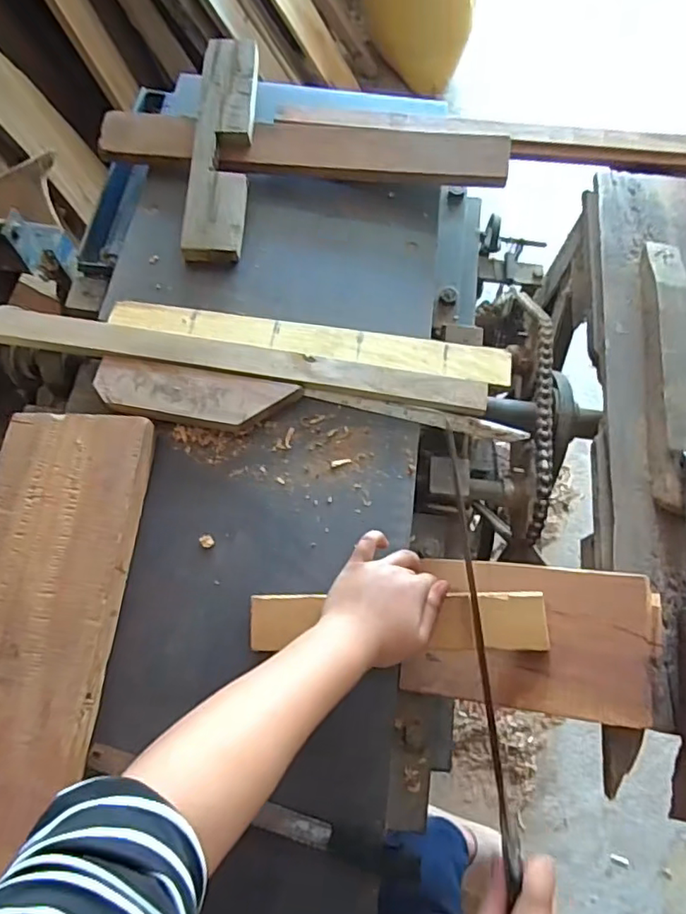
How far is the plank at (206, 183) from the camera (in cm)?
72.8
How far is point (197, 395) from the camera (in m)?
0.613
